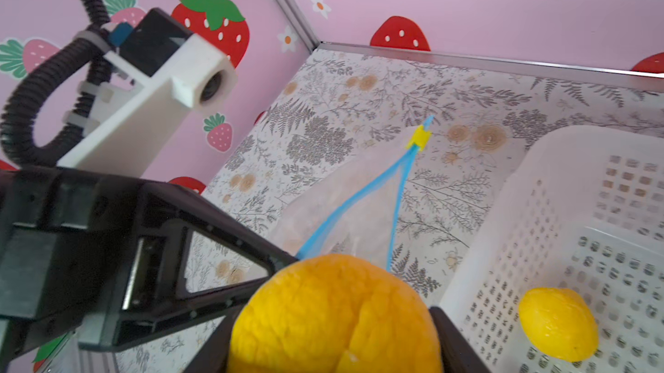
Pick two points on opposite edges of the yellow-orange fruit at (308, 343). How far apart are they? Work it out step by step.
True span ≈ 5.0 cm
Edges: (230, 343), (439, 343)
Span in pixels = 439 - 230 = 209 px
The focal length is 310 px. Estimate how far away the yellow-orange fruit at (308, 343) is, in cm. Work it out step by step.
Distance from the camera = focal length × true span / span in pixels = 310 × 5.0 / 209 = 7.4 cm
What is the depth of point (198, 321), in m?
0.138
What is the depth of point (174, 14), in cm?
61.9
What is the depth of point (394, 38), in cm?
62.7
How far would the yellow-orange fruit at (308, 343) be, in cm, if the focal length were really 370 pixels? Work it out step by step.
Distance from the camera = focal length × true span / span in pixels = 370 × 5.0 / 209 = 8.9 cm
